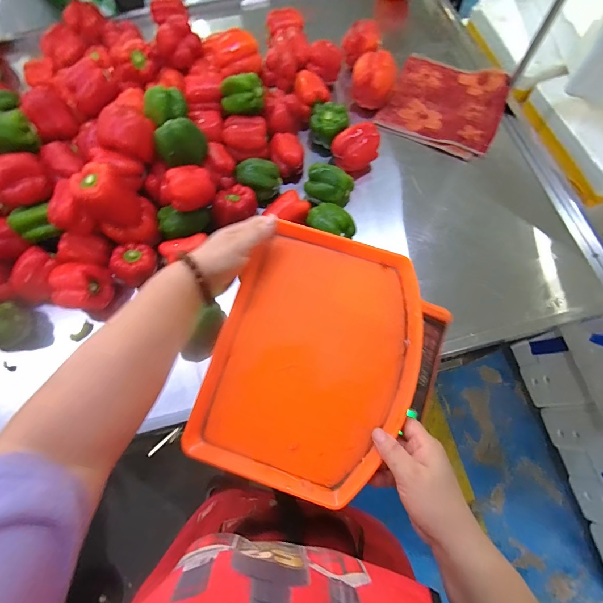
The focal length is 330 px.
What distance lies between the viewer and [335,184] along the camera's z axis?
64.5 centimetres

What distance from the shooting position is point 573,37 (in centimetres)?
92.2

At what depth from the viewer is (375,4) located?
0.96 m

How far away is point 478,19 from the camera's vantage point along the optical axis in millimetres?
1045

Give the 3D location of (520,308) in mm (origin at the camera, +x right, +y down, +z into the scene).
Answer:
(401, 12, 611)

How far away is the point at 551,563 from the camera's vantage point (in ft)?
3.62

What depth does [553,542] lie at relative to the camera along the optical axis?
1124mm

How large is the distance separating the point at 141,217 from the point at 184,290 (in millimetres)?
334

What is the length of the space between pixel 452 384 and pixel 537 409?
27.8 cm

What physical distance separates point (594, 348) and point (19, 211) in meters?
1.29

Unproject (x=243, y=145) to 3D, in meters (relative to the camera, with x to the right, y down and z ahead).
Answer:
(-0.118, -0.315, 0.674)

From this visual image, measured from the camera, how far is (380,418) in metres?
0.37

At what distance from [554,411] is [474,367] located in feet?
0.91

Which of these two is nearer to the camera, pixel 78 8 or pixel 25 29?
pixel 78 8

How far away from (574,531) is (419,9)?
1732 mm

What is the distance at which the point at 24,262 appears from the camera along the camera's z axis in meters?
0.59

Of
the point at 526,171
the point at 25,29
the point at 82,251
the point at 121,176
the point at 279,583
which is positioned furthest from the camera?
the point at 25,29

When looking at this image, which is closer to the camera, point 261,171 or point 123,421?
point 123,421

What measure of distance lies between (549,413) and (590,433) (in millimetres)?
157

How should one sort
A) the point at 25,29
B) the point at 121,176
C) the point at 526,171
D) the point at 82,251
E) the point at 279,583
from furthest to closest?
the point at 25,29 → the point at 526,171 → the point at 82,251 → the point at 121,176 → the point at 279,583

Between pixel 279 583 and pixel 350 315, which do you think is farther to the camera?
pixel 350 315

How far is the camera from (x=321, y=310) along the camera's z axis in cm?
40.2

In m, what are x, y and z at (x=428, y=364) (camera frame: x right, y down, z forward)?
(0.174, 0.086, 0.456)
